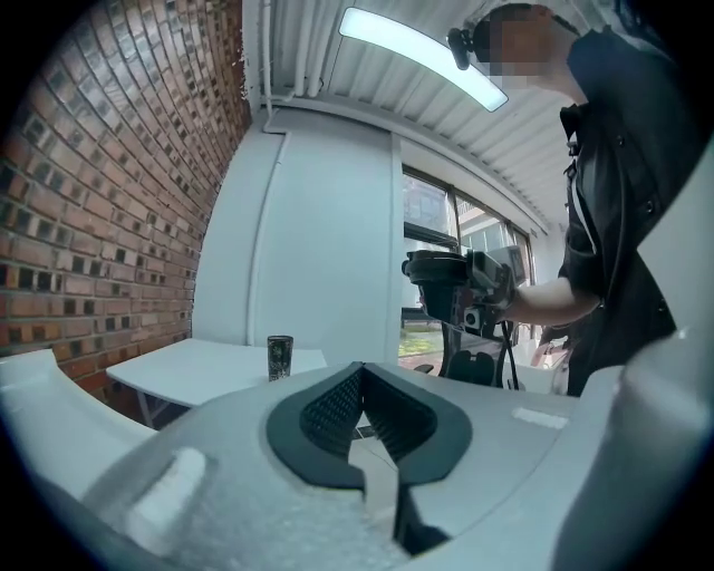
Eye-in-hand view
In this photo, of point (456, 136) and point (337, 241), the one closer to the camera is point (337, 241).
The real-world distance between point (329, 185) and point (490, 230) is approximately 96 inches.
In this image, the depth of point (315, 200) is roughly 41 inches.
The image puts point (248, 182) at a depth of 36 inches.
Comparing point (490, 230) with point (329, 185), the object at greater depth is point (490, 230).
The depth of point (353, 331) is 41 inches.
The real-world distance between point (353, 331) and point (456, 136) is approximately 89 inches.
